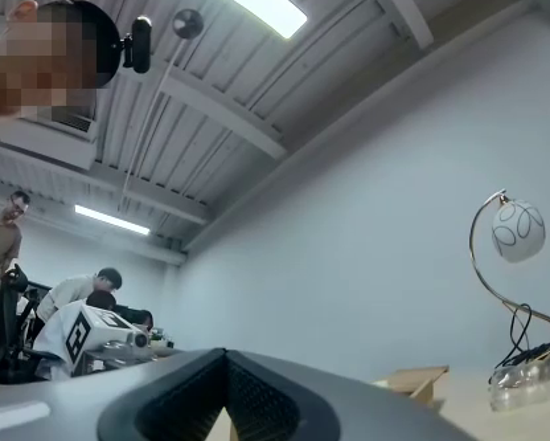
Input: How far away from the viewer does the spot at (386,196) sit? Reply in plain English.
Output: Measured from the camera, the spot at (386,196) is 139.0 centimeters away.
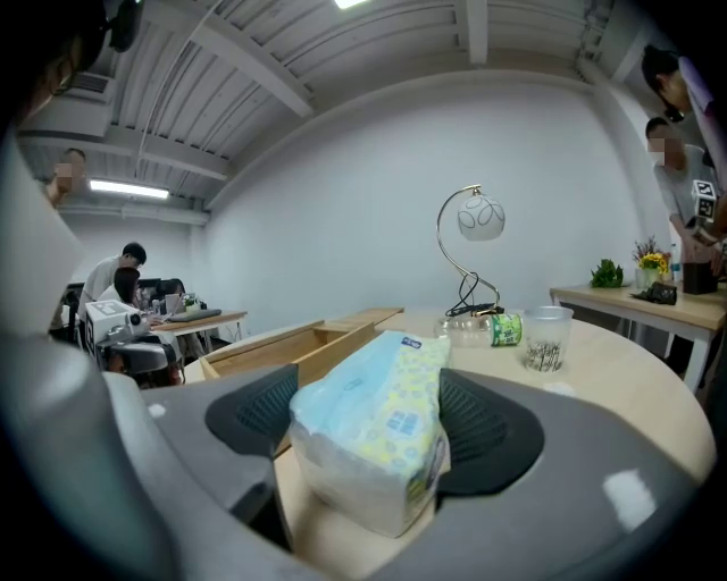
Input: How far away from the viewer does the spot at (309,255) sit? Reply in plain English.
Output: Measured from the camera, the spot at (309,255) is 155.2 centimeters away.
